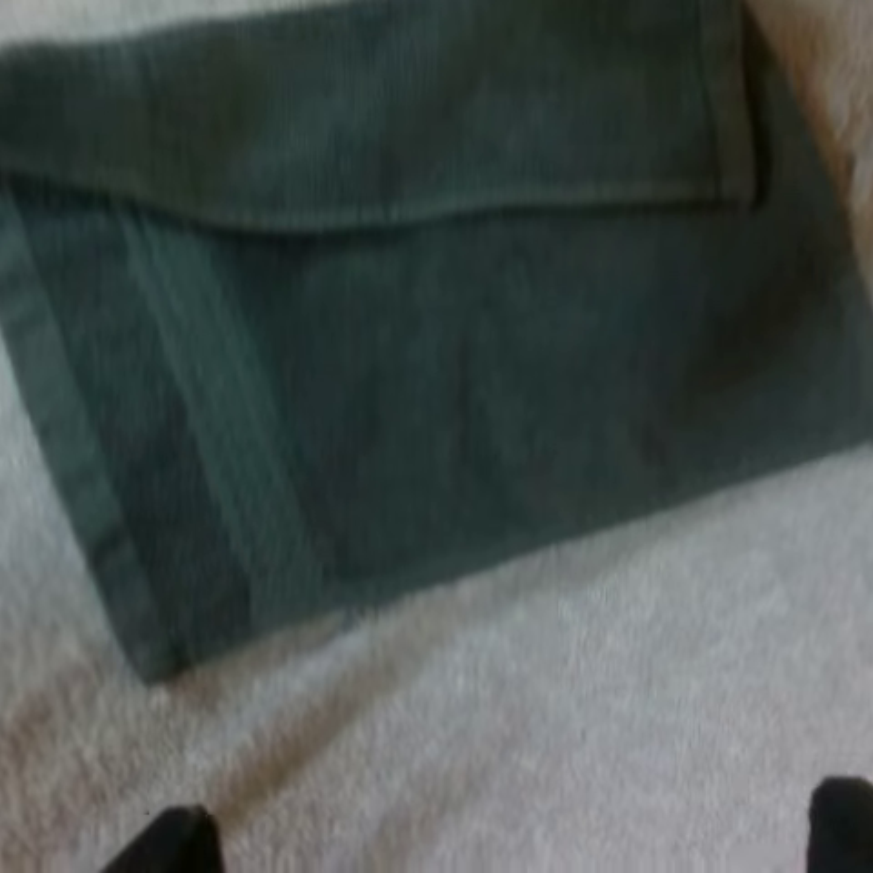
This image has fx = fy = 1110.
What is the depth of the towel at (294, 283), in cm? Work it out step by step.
Physical size ≈ 27.8 cm
Endpoints: (14, 377), (800, 116)
Apparent size = sqrt((800 - 14)^2 + (377 - 116)^2) = 828 px
Distance from the camera = focal length * physical size / apparent size = 1110 * 27.8 / 828 = 37.3 cm
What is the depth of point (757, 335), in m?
0.38
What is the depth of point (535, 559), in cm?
35.7
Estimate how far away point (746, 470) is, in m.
0.37
